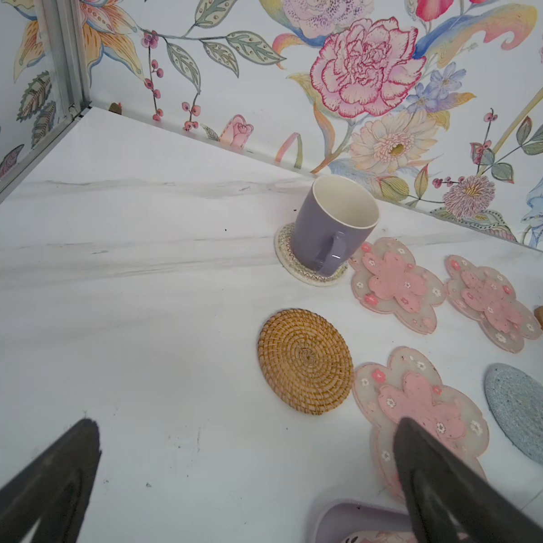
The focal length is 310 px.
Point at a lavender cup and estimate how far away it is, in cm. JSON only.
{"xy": [334, 227], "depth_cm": 33.4}
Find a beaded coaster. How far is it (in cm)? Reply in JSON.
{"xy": [301, 272], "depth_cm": 39.6}
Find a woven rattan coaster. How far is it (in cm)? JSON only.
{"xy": [307, 366], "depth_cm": 32.0}
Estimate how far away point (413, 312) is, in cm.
40.7
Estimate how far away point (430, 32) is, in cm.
42.2
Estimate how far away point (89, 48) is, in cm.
48.2
